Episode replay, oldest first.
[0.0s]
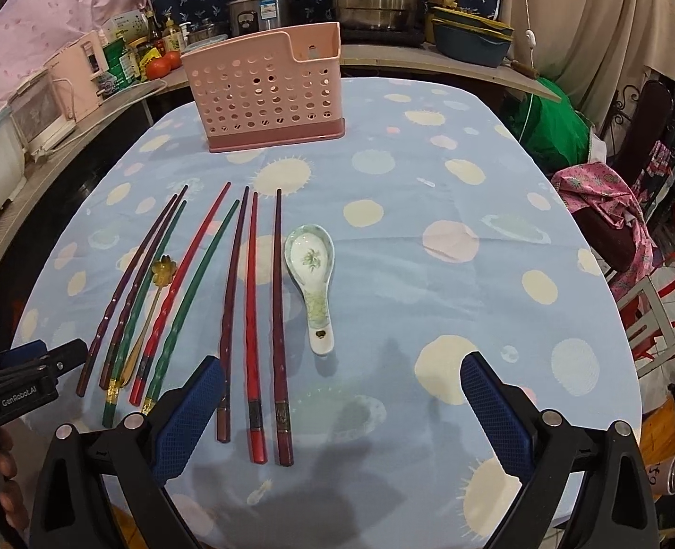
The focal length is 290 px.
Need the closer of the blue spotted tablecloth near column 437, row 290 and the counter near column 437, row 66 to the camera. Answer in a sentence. Of the blue spotted tablecloth near column 437, row 290 and the counter near column 437, row 66, the one in front from the camera's view is the blue spotted tablecloth.
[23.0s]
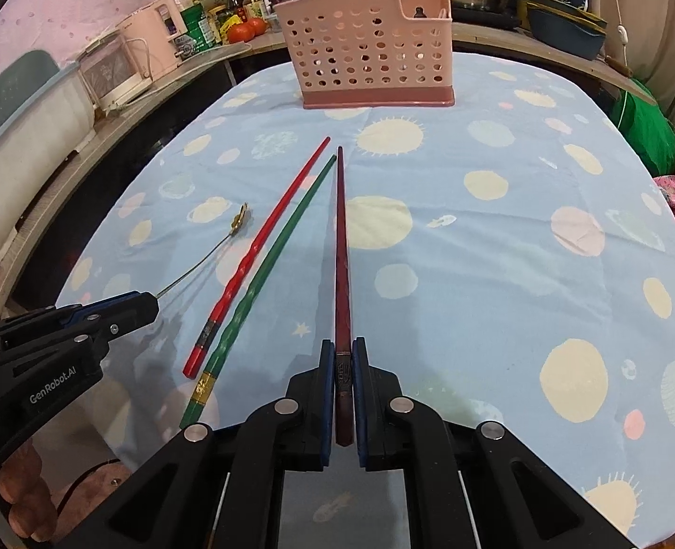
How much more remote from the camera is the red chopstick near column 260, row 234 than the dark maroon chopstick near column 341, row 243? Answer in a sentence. From the camera, the red chopstick near column 260, row 234 is more distant than the dark maroon chopstick near column 341, row 243 by 31 mm.
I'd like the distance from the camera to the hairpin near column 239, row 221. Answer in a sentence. The hairpin near column 239, row 221 appears at a camera distance of 217 mm.
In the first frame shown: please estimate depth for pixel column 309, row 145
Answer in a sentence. Seen from the camera, pixel column 309, row 145 lies at a depth of 330 mm.
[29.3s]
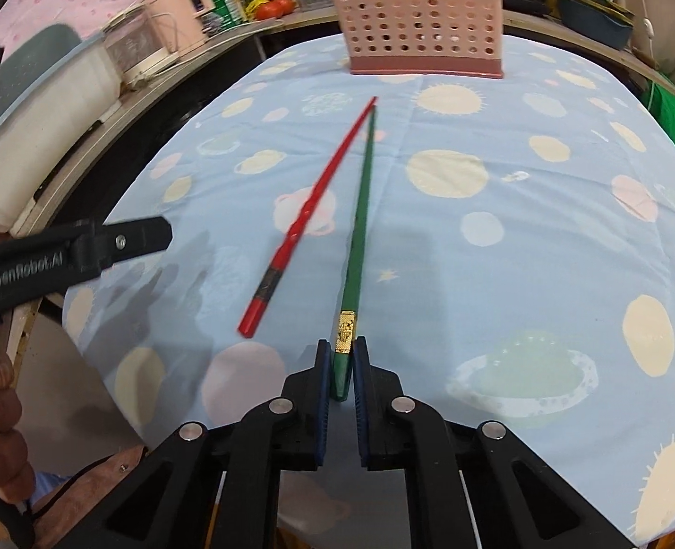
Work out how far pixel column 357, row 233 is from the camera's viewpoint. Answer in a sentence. Pixel column 357, row 233 appears at a camera distance of 159 mm.
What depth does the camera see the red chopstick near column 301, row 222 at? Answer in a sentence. The distance between the camera and the red chopstick near column 301, row 222 comes out to 173 mm.
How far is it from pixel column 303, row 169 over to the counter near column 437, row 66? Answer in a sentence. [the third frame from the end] Taking depth into account, pixel column 303, row 169 and the counter near column 437, row 66 are 496 mm apart.
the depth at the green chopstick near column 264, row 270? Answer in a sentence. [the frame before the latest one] The green chopstick near column 264, row 270 is at a depth of 188 mm.
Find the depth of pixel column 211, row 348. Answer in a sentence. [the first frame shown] Pixel column 211, row 348 sits 187 mm from the camera.
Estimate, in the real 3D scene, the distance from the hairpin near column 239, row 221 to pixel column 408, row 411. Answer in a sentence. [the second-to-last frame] Pixel column 408, row 411 lies at a distance from the hairpin near column 239, row 221 of about 191 mm.
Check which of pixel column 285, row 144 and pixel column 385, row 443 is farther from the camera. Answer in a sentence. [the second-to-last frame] Comparing pixel column 385, row 443 and pixel column 285, row 144, the more distant object is pixel column 285, row 144.
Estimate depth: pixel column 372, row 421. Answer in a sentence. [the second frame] In camera coordinates, pixel column 372, row 421 has a depth of 72 mm.
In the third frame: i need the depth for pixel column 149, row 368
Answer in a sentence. From the lens, pixel column 149, row 368 is about 147 mm away.
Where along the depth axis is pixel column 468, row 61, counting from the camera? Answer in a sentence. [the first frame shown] Measured from the camera, pixel column 468, row 61 is 568 mm away.
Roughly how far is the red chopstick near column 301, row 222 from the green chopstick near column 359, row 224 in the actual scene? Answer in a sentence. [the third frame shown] The straight-line distance between the red chopstick near column 301, row 222 and the green chopstick near column 359, row 224 is 36 mm.
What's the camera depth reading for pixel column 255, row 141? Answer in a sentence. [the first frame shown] The distance from the camera to pixel column 255, row 141 is 337 mm.
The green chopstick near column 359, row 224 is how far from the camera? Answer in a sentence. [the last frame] The camera sees the green chopstick near column 359, row 224 at a depth of 163 mm.
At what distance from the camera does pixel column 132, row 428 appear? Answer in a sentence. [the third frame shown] The distance between the camera and pixel column 132, row 428 comes out to 128 mm.
